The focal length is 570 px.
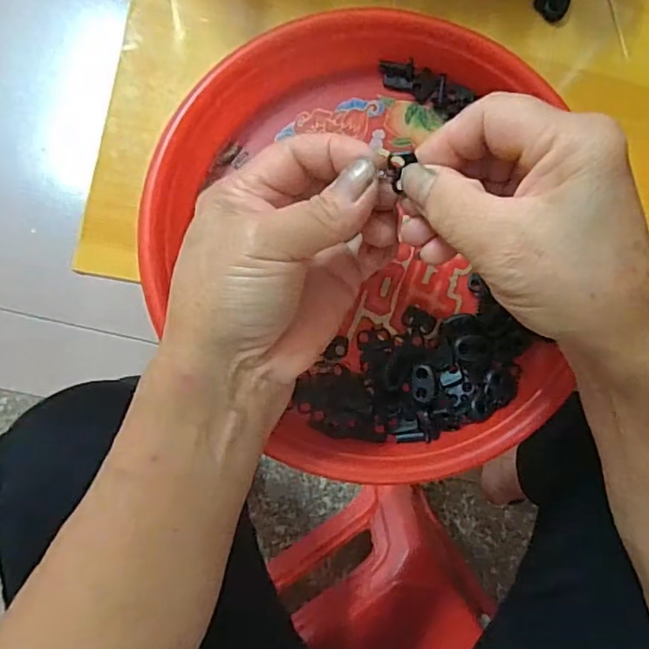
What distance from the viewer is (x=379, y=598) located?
1.644 ft

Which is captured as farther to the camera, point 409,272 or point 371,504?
point 371,504

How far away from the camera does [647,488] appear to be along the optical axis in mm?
235

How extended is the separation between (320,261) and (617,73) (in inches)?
8.57

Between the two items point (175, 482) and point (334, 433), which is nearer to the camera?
point (175, 482)

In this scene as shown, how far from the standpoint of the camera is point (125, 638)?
0.253m

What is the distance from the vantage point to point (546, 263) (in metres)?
0.177

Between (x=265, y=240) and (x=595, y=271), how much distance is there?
116mm

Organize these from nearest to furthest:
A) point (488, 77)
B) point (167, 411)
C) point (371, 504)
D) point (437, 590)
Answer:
point (167, 411) < point (488, 77) < point (437, 590) < point (371, 504)

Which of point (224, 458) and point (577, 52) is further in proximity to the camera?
point (577, 52)

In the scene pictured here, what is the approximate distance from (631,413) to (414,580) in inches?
14.50

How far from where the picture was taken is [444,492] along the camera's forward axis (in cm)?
81.4

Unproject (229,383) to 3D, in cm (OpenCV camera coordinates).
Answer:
(-3.4, 2.3, 22.9)

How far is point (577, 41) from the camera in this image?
12.60 inches

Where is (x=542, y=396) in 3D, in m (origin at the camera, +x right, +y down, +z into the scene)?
(0.116, 0.038, 0.282)

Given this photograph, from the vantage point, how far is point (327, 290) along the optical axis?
0.819ft

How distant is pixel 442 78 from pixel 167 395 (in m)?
0.218

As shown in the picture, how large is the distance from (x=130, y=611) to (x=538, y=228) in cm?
22.5

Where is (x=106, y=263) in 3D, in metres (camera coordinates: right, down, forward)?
(-0.110, -0.032, 0.326)

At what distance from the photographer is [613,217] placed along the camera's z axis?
172 mm

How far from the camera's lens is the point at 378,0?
0.329m

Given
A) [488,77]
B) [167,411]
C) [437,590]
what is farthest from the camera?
[437,590]

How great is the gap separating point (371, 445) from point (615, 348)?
5.79 inches
